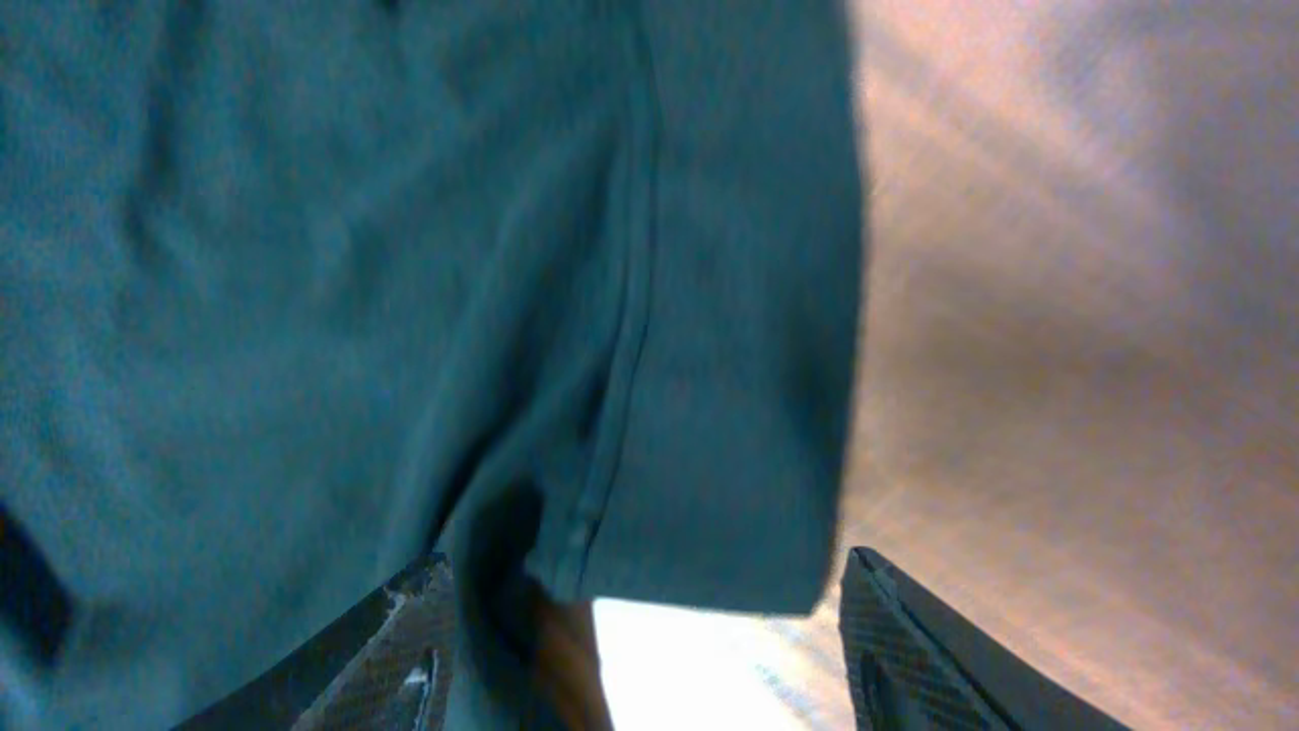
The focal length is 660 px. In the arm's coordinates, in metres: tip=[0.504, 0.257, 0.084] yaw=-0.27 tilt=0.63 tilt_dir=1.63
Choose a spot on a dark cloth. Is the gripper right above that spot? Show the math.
Dark cloth: at (431, 254)
Spot straight below the gripper: (718, 542)
Error right in the picture ≈ -0.093 m
Error up in the picture ≈ 0.087 m
Picture right, in the arm's axes = (cos(yaw), sin(yaw)) = (cos(-0.27), sin(-0.27)) = (0.964, -0.267)
Picture up, in the arm's axes = (-sin(yaw), cos(yaw)) = (0.267, 0.964)
Move = error right × picture right + error up × picture up = -0.093 × (0.964, -0.267) + 0.087 × (0.267, 0.964) = (-0.066, 0.109) m
Goal = tip + move = (0.504, 0.257) + (-0.066, 0.109) = (0.438, 0.366) m
Distance to move = √((-0.066)² + 0.109²) = 0.127 m
Lined up (within 0.02 m)? 0.127 ≥ 0.02, so no
